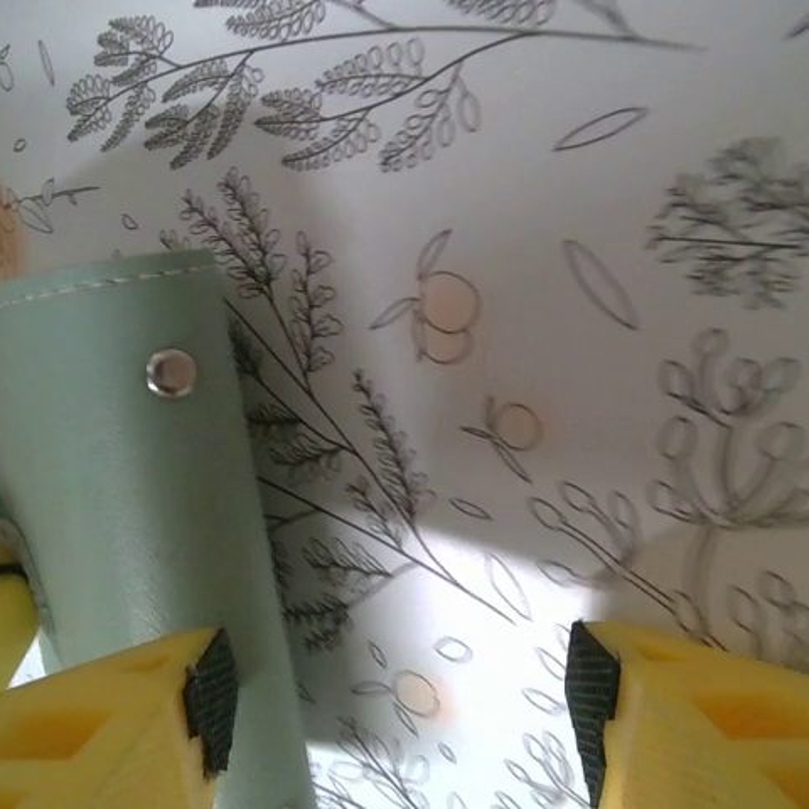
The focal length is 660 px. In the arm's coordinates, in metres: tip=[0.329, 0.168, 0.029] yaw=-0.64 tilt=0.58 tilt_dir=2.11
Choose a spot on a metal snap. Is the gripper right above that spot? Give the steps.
Metal snap: at (171, 369)
Spot straight below the gripper: (454, 601)
Error right in the picture ~ -0.028 m
Error up in the picture ~ 0.041 m
Picture right, in the arm's axes = (cos(yaw), sin(yaw)) = (cos(-0.64), sin(-0.64)) = (0.802, -0.597)
Picture up, in the arm's axes = (-sin(yaw), cos(yaw)) = (0.597, 0.802)
Move = error right * picture right + error up * picture up = -0.028 * (0.802, -0.597) + 0.041 * (0.597, 0.802) = (0.002, 0.050) m
New position = tip + move = (0.329, 0.168) + (0.002, 0.050) = (0.331, 0.218) m
Length of the move = sqrt(0.002**2 + 0.050**2) = 0.050 m
Lined up (within 0.02 m)? 0.050 >= 0.02, so no
